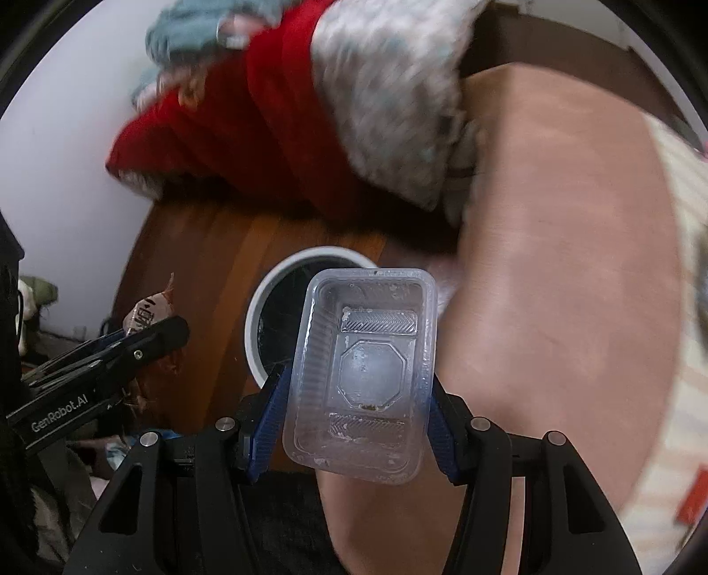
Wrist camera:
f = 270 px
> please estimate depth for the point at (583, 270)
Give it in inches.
4.7
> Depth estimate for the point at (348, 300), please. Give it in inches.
5.9
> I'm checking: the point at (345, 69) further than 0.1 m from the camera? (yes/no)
yes
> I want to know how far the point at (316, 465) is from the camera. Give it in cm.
10.7
